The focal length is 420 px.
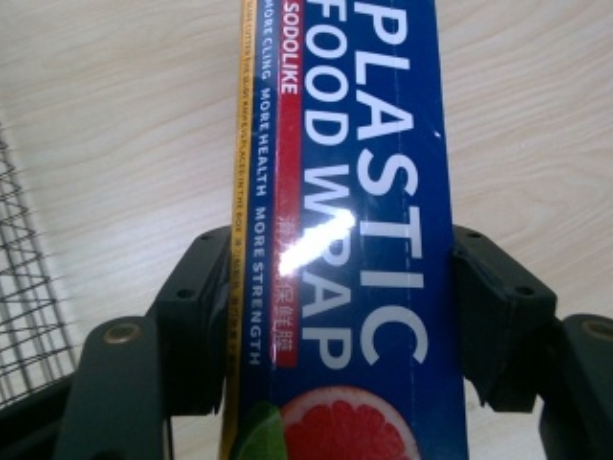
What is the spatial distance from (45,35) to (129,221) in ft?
0.40

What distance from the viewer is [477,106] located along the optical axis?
0.26m

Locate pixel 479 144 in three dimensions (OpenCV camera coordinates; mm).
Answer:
(107, -53, 260)

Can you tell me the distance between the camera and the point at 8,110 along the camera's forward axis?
230mm

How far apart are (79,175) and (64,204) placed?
0.059 feet

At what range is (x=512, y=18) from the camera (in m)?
0.27

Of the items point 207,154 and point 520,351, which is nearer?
point 520,351

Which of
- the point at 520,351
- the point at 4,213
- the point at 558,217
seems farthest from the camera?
the point at 558,217

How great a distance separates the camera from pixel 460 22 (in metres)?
0.27

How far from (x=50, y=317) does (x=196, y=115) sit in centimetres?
13.7

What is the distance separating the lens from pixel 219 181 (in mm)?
239

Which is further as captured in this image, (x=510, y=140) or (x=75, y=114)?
(x=510, y=140)

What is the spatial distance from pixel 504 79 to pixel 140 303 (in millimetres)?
260

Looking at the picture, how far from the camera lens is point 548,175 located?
26.2cm

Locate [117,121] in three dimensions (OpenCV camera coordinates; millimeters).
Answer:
(-109, -62, 237)

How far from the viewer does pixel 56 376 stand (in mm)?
216

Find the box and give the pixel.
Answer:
(351, 221)

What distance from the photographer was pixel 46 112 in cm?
23.3
